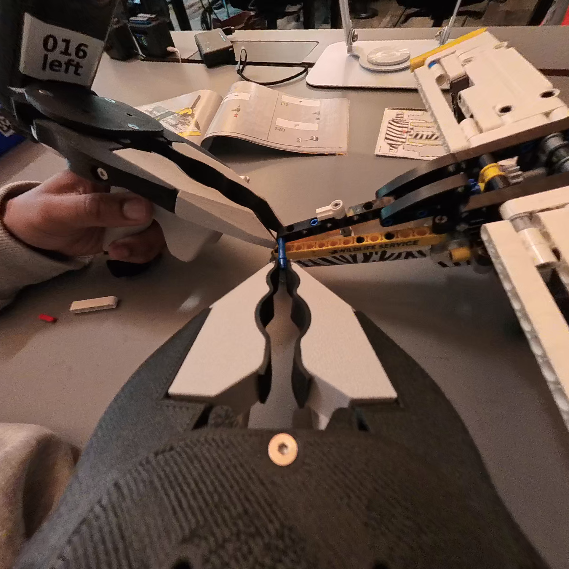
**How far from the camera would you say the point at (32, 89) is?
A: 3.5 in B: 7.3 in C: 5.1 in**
C: 5.1 in

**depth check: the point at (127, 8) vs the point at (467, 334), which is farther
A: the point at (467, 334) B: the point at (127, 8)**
B: the point at (127, 8)

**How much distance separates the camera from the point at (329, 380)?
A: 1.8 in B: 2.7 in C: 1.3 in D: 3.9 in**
B: 2.7 in

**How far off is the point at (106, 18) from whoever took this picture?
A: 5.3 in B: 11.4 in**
A: 5.3 in

